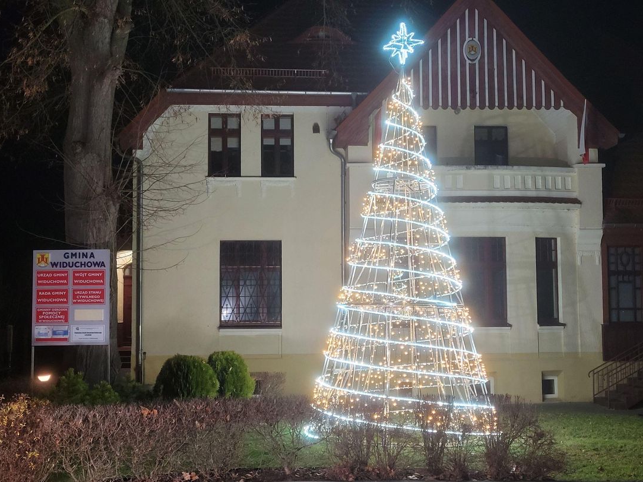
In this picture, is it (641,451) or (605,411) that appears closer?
(641,451)

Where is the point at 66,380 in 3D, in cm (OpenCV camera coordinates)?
(-386, 212, 1218)

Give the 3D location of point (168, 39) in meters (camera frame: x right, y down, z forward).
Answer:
(-3.02, -3.99, 15.89)

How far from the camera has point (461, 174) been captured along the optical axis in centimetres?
1800

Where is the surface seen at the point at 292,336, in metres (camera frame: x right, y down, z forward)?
(-0.66, 2.15, 18.14)

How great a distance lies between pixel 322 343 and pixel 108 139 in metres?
6.74

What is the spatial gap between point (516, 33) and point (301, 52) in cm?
507

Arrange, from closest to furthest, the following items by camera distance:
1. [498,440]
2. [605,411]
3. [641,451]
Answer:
[498,440]
[641,451]
[605,411]

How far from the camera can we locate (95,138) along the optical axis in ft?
47.0

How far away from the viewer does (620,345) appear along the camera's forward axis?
18.3m

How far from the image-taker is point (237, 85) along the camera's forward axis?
54.4ft

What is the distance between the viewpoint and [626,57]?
23342mm

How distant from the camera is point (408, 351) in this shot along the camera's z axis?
1370 centimetres

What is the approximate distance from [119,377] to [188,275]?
4.18 meters

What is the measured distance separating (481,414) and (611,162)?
12014 mm

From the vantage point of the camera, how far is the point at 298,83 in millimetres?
18456

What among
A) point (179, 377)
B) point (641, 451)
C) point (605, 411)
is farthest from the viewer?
point (605, 411)

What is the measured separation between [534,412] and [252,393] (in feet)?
23.7

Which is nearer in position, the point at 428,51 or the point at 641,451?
the point at 641,451

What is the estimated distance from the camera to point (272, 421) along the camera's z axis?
30.8 feet

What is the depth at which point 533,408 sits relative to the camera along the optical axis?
33.8 ft

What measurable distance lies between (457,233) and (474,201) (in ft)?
2.70

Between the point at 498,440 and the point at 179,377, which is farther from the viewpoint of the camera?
the point at 179,377
